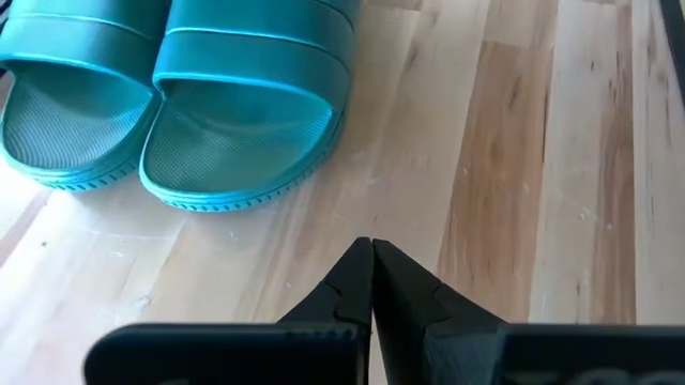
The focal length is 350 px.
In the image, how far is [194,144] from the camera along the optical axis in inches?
7.41

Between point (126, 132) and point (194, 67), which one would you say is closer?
point (194, 67)

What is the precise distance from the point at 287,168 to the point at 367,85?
0.083 metres

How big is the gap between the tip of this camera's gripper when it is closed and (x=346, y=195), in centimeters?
8.2

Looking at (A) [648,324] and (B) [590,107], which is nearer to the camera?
(A) [648,324]

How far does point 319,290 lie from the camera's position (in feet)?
0.226

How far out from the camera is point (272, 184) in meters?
0.172

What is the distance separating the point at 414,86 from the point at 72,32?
190mm

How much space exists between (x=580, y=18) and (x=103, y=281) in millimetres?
330

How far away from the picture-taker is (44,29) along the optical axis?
181 millimetres

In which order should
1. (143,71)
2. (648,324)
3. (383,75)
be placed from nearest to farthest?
(648,324)
(143,71)
(383,75)

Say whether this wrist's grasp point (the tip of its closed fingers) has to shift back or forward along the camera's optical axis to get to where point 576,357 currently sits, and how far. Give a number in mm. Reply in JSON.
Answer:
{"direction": "back", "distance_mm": 74}

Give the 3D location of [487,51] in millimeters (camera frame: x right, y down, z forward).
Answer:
(92, -93, 222)

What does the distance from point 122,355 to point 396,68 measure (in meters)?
0.219

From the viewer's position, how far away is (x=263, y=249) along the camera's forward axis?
0.180m

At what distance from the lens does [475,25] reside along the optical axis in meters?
0.232

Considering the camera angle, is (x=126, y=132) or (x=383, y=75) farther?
(x=383, y=75)

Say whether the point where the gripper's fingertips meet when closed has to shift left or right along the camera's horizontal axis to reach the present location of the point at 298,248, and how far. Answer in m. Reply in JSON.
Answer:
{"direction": "left", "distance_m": 0.034}

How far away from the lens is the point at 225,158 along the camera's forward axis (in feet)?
0.604

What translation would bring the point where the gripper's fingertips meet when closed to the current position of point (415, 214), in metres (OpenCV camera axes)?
(0.027, -0.009, 0.072)

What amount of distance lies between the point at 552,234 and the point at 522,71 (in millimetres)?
106

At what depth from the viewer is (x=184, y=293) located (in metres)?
0.174

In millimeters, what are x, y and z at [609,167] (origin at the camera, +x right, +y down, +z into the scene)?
(141, -15, 183)

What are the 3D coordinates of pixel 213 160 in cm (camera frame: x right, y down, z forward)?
(-7.0, -1.8, 18.4)

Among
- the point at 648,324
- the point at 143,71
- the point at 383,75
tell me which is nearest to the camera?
the point at 648,324

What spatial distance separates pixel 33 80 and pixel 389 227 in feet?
0.742

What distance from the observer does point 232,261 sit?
0.586 feet
